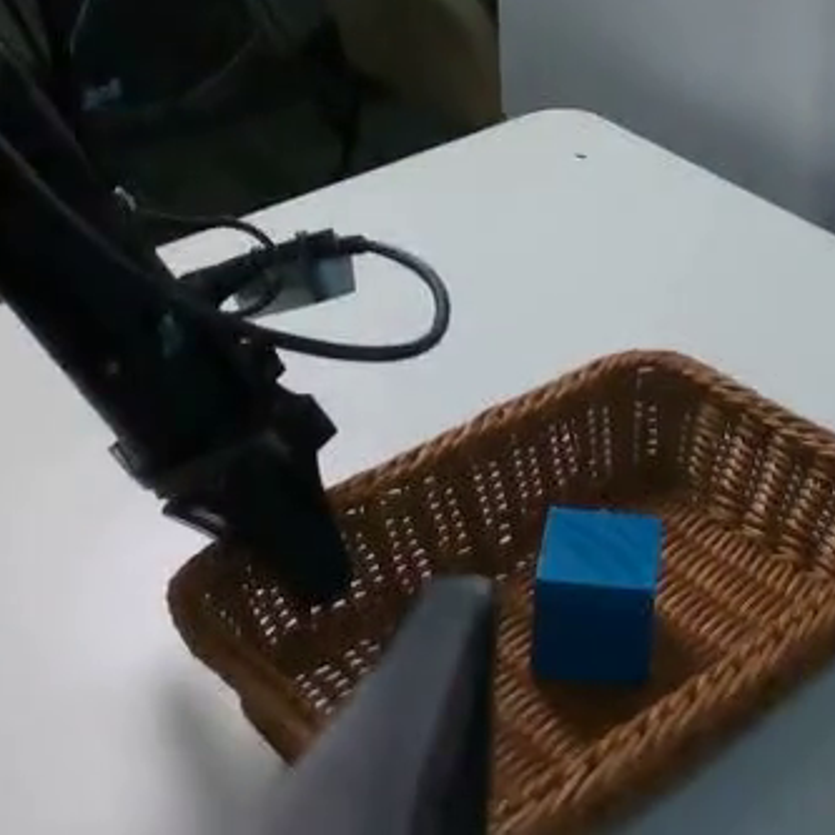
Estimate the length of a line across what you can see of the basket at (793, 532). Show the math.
Actual span ≈ 18.9 cm
Edge pixels: (482, 415), (663, 784)
Span in pixels = √((663 - 482)² + (784 - 415)²) = 411 px
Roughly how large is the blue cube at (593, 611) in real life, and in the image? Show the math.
Actual span ≈ 7.2 cm
Edge pixels: (587, 681), (603, 512)
Span in pixels = √((603 - 587)² + (681 - 512)²) = 170 px
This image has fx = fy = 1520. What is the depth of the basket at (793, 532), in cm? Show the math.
Distance from the camera = focal length · actual span / span in pixels = 1520 · 18.9 / 411 = 69.9 cm
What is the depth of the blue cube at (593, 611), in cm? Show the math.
Distance from the camera = focal length · actual span / span in pixels = 1520 · 7.2 / 170 = 64.4 cm
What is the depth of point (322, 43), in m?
2.279
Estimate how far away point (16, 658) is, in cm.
69.3
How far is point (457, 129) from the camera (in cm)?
220.3
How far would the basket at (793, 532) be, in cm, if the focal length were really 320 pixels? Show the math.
Distance from the camera = focal length · actual span / span in pixels = 320 · 18.9 / 411 = 14.7 cm
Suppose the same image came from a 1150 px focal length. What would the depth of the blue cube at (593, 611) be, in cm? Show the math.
Distance from the camera = focal length · actual span / span in pixels = 1150 · 7.2 / 170 = 48.7 cm
